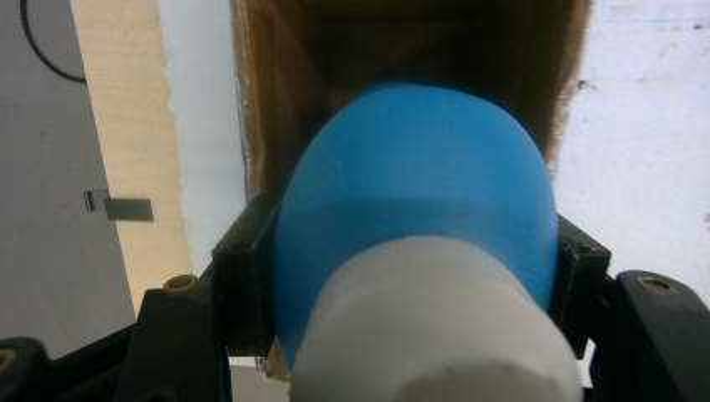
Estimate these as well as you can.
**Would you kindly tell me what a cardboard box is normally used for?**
Storing or carrying things

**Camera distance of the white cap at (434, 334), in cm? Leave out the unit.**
4.8

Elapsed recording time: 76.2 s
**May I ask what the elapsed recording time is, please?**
76.2 s

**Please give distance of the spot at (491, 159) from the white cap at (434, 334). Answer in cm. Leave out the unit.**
4.2

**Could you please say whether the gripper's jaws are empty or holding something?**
The jaws are holding something between them.

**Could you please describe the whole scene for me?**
A black gripper is holding a rounded blue object with a whitish, cap-like end, seen from close up. Behind it is an open brown cardboard box, with white and pale wooden surfaces on either side. A grey area with part of a dark cable can be seen at the left.

